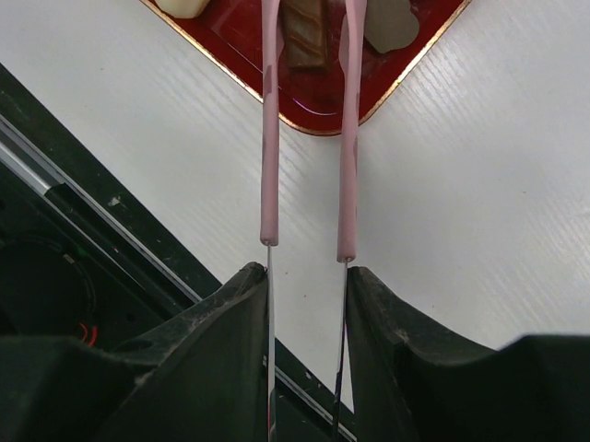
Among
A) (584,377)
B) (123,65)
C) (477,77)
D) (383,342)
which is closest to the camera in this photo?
(584,377)

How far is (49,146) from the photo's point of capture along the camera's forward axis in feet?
0.818

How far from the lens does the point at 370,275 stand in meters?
0.122

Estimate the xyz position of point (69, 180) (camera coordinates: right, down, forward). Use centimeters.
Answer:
(-14.1, -2.6, 25.5)

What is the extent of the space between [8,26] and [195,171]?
122mm

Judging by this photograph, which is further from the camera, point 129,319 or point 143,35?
point 129,319

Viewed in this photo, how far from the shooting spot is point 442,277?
225 millimetres

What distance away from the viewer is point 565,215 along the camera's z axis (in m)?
0.204

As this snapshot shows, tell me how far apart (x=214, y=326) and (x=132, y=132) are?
174 millimetres

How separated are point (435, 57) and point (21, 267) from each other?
0.782 ft

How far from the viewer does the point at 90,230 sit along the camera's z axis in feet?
0.807

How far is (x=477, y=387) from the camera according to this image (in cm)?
4.0

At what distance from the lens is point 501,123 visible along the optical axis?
0.636ft

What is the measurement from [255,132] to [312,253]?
0.076 m

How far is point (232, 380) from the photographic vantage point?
82 mm

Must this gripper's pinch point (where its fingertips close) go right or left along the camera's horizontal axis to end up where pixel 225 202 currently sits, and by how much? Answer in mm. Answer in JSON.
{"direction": "left", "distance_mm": 44}

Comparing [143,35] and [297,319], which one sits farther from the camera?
[297,319]

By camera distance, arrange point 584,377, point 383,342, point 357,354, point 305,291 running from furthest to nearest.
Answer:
point 305,291, point 357,354, point 383,342, point 584,377

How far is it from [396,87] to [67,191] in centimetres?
20.4

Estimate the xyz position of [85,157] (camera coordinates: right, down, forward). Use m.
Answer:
(-0.127, -0.039, 0.246)

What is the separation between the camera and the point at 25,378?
3.2 cm

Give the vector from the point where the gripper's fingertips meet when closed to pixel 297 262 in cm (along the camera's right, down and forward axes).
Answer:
(-0.3, 0.7, 8.6)

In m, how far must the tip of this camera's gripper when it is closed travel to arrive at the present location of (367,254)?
0.086

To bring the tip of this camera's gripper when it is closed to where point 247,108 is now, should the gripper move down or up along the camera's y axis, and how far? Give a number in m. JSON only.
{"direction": "up", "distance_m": 0.077}

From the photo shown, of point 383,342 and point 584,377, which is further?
point 383,342

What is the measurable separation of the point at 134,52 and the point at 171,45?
0.021 metres

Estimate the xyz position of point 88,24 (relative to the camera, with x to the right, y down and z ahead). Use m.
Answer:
(-0.106, -0.101, 0.208)
